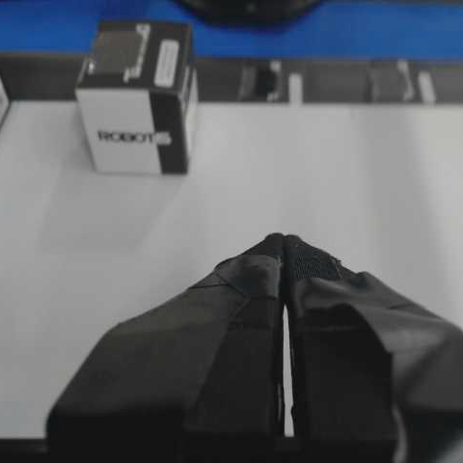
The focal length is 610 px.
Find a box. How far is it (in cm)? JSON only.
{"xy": [136, 97], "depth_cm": 27.9}
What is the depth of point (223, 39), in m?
0.664
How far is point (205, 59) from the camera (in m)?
0.561
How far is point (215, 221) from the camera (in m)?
0.301
